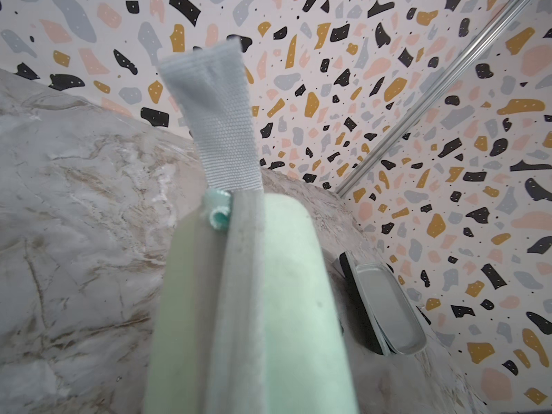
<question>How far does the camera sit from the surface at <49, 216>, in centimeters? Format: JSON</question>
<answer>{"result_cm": 23.1}</answer>
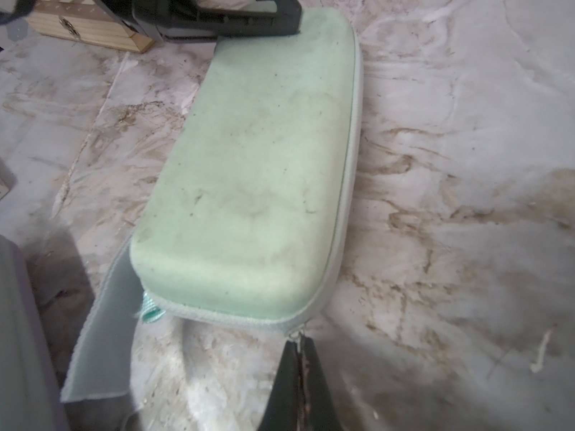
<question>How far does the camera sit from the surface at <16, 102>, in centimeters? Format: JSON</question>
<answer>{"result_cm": 27.6}</answer>
